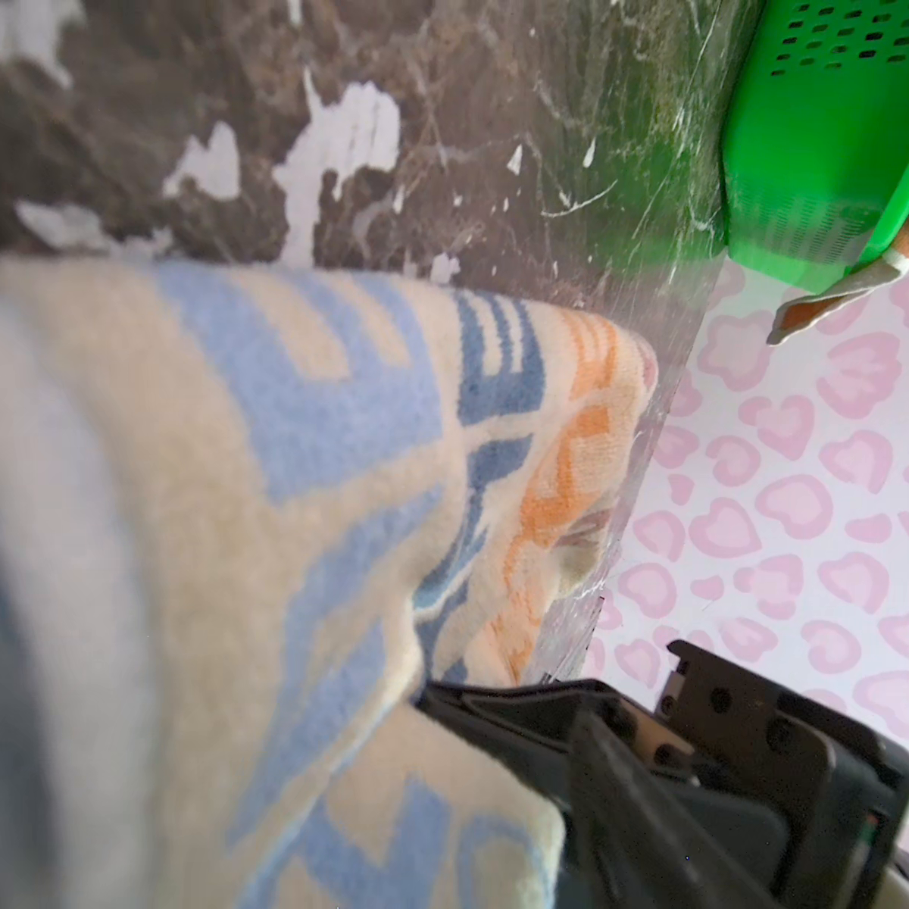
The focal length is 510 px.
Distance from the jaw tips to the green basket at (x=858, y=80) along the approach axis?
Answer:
9.5in
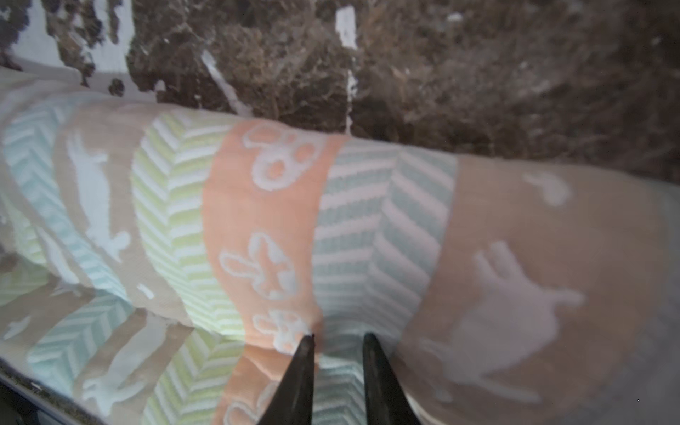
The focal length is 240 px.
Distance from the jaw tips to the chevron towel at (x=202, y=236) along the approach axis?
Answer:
0.2in
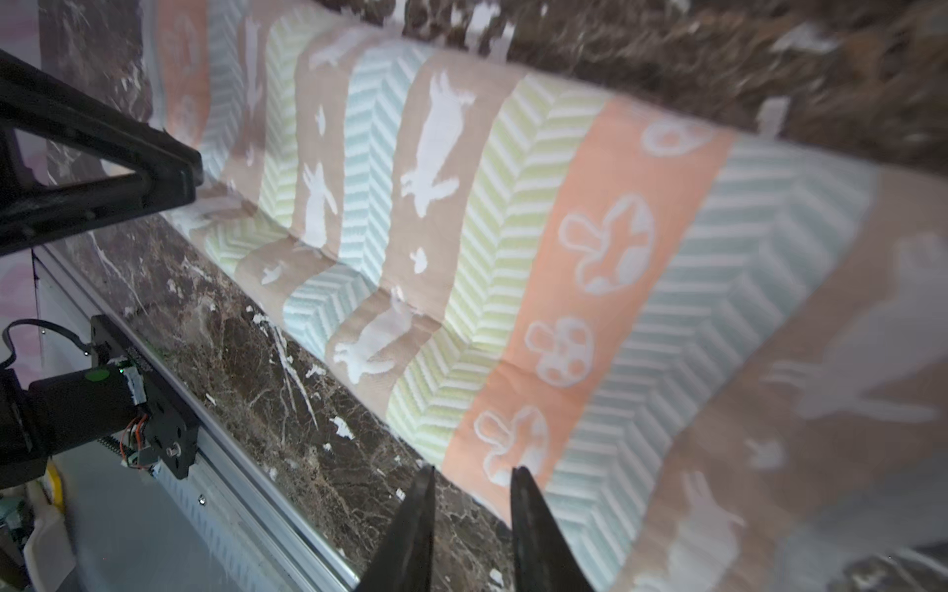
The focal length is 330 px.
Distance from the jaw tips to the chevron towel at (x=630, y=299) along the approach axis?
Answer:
1.0in
